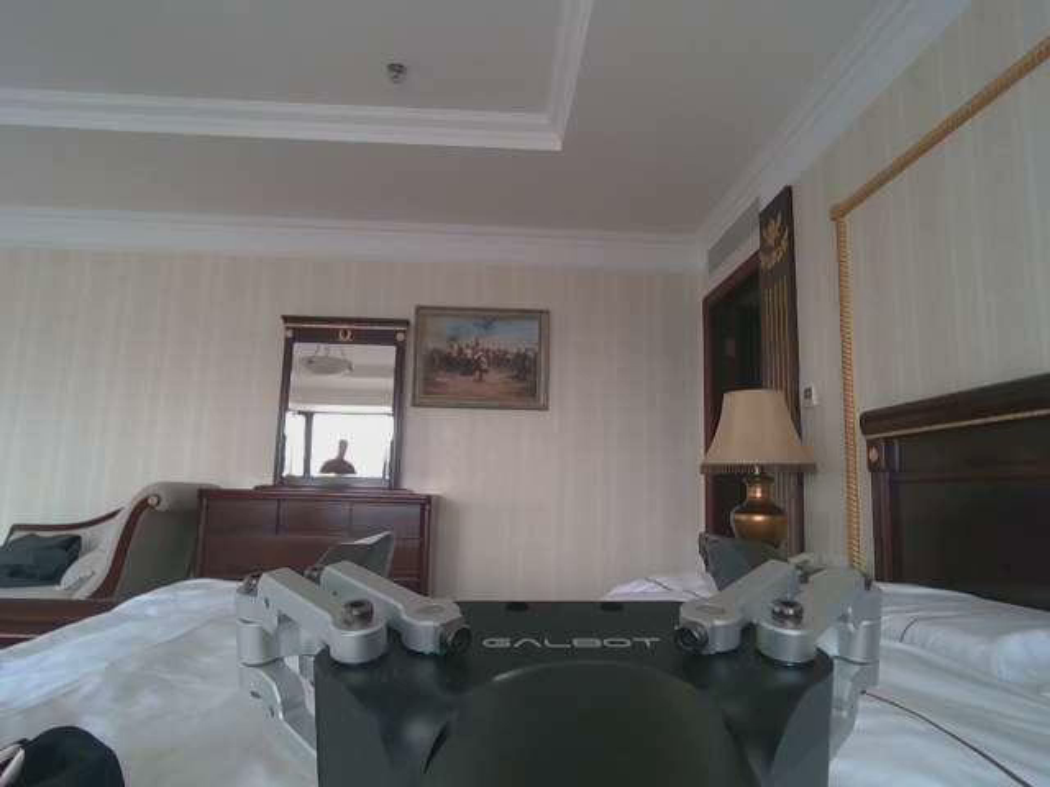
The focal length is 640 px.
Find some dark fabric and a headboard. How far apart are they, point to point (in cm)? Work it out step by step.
Dark fabric: pixel (35, 558), depth ≈ 304.1 cm
Headboard: pixel (957, 459), depth ≈ 168.6 cm
Offset across the image ≈ 352.4 cm
Depth offset = 304.1 - 168.6 = 135.5 cm
Distance = √(offset across the image² + depth offset²) = √(352.4² + 135.5²) = 377.6 cm
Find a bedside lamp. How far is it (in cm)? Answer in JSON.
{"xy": [757, 435], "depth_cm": 242.9}
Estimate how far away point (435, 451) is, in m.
3.754
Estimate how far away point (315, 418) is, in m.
3.706
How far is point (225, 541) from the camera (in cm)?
316.3
